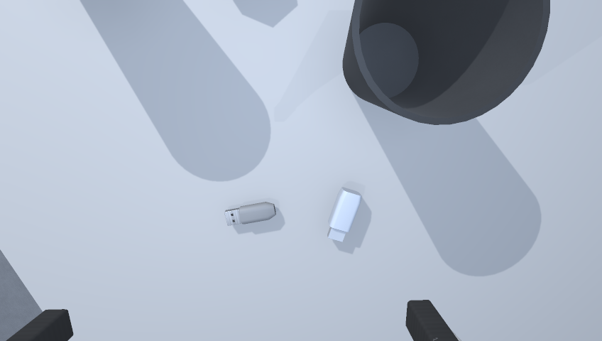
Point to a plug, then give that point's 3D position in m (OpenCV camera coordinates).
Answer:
[343,213], at (0.033, 0.033, 0.202)

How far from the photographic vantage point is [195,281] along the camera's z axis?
0.227 meters

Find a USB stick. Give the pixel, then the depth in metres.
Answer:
[250, 213], 0.204 metres

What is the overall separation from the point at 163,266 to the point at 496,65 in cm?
26.7

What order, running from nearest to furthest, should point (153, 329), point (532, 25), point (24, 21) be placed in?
point (532, 25), point (24, 21), point (153, 329)

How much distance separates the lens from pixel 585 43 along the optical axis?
0.636 feet

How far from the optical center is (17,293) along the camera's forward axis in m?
1.189

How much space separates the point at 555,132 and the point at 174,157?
0.301 m

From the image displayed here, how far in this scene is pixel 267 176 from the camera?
208mm

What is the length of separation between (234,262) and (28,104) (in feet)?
0.637

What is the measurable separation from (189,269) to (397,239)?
7.12 inches

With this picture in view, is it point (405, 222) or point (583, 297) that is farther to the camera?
point (583, 297)

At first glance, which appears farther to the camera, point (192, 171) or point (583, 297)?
point (583, 297)

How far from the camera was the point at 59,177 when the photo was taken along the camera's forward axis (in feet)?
0.668

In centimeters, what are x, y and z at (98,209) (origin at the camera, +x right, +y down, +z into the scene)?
(-16.3, 3.1, 21.0)

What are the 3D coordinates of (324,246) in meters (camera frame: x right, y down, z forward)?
(0.020, 0.065, 0.223)

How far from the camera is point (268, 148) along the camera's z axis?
204mm

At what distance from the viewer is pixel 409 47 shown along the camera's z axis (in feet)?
0.614

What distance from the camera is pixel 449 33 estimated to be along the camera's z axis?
15.6 centimetres

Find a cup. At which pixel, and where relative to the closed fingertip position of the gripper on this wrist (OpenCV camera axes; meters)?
(442,55), offset (0.107, -0.116, 0.089)
